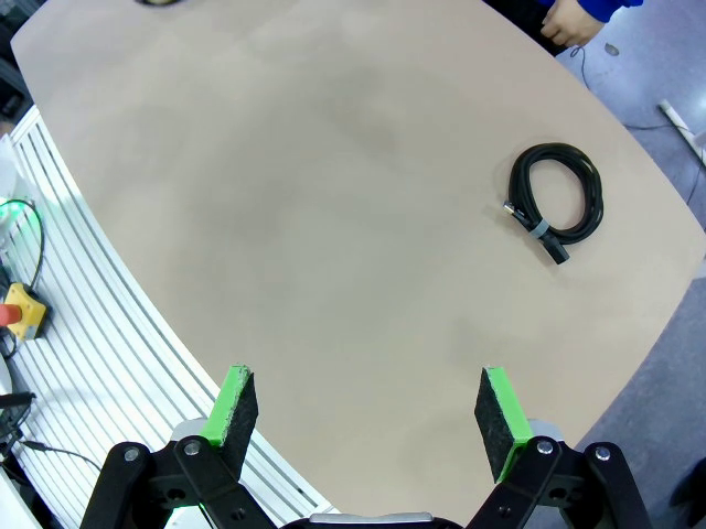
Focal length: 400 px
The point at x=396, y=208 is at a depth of 0.426 m.
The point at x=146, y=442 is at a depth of 0.544 m.
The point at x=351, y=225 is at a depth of 0.426 m.
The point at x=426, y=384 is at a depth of 0.403 m.
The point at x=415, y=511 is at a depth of 0.384 m.
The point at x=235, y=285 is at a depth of 0.422 m.
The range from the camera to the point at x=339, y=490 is 0.391 m.
